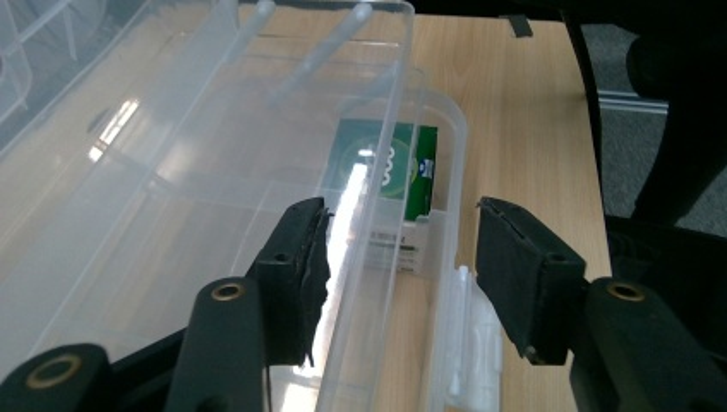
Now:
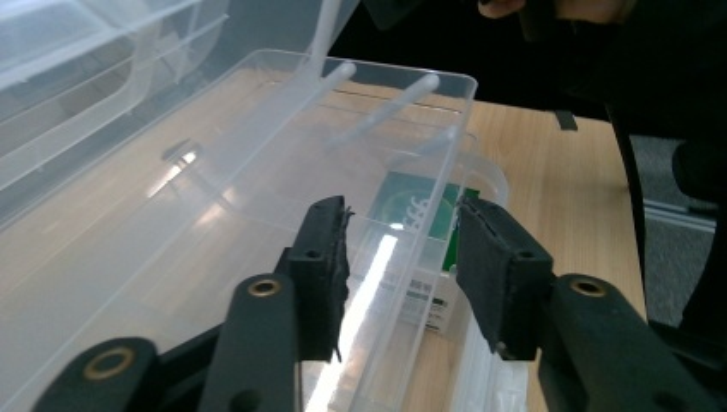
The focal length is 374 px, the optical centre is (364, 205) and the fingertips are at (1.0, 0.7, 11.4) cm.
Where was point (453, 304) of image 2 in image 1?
[425, 249]
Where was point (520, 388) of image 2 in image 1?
[494, 318]
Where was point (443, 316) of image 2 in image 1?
[416, 260]
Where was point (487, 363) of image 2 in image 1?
[462, 297]
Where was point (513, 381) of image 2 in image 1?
[487, 314]
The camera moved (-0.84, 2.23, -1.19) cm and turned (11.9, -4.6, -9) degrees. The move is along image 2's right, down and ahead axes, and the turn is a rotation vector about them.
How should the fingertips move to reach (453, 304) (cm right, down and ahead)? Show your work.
Same point in image 1: (425, 249)
Lens distortion: small
With the camera's turn undone = (425, 249) rotated by (-11.9, 4.6, 9) degrees = (446, 344)
Parallax in y = 344 − 304 = 40 px
Pixels from centre = 344 − 205 = 139 px
Depth = (focal length × move down − pixels from centre × move ahead) ÷ parallax = (374 × 2.23 − 139 × (-1.19)) ÷ 40 = (834.02 − (-165.41)) ÷ 40 = 999.43 ÷ 40 = 25.0 cm
Right of the camera = (x − centre x) × depth ÷ focal length = (453 − 364) × 25.0 ÷ 374 = 5.9 cm
Down from the camera = (y − centre y) × depth ÷ focal length = (304 − 205) × 25.0 ÷ 374 = 6.6 cm
Offset = (right, down, depth) − fingertips = (5.9, 6.6, 25.0) − (1.0, 0.7, 11.4) = (4.9, 5.9, 13.6) cm
Between the fingers? no
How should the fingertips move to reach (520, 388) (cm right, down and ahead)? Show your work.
Same point in image 1: (494, 318)
Lens distortion: small
With the camera's turn undone = (494, 318) rotated by (-11.9, 4.6, 9) degrees = (515, 440)
Parallax in y = 440 − 388 = 52 px
Pixels from centre = 440 − 205 = 235 px
Depth = (focal length × move down − pixels from centre × move ahead) ÷ parallax = (374 × 2.23 − 235 × (-1.19)) ÷ 52 = (834.02 − (-279.65)) ÷ 52 = 1113.67 ÷ 52 = 21.4 cm
Right of the camera ≈ 9.0 cm
Down from the camera ≈ 10.6 cm
Offset = (right, down, depth) − fingertips = (9.0, 10.6, 21.4) − (1.0, 0.7, 11.4) = (8.0, 9.9, 10.0) cm
Between the fingers? no
